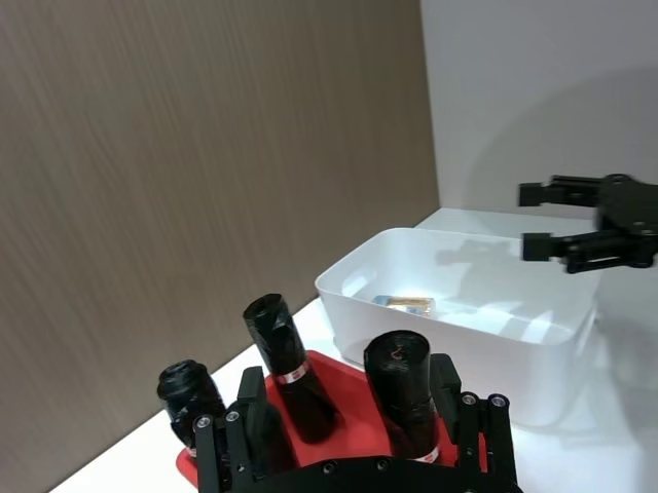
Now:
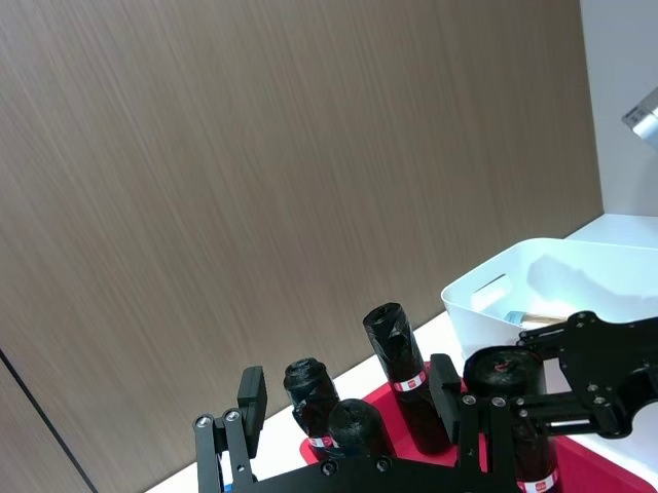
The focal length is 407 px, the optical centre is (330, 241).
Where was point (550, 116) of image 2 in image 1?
[402, 117]
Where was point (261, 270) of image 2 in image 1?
[115, 265]
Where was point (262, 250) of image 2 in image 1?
[116, 241]
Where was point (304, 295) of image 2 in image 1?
[168, 291]
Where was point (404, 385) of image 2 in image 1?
[288, 377]
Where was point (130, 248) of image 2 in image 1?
out of view
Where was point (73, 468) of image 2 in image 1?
out of view
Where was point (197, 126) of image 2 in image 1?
[25, 85]
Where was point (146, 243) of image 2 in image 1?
out of view
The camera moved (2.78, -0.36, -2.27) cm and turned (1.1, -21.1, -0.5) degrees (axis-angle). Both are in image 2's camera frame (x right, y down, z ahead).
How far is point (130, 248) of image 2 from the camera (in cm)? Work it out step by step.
Match in image 1: out of view, so can't triangulate
Depth ≈ 47.0 cm
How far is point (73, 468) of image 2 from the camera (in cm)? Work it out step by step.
Match in image 1: out of view, so can't triangulate
Depth ≈ 47.2 cm
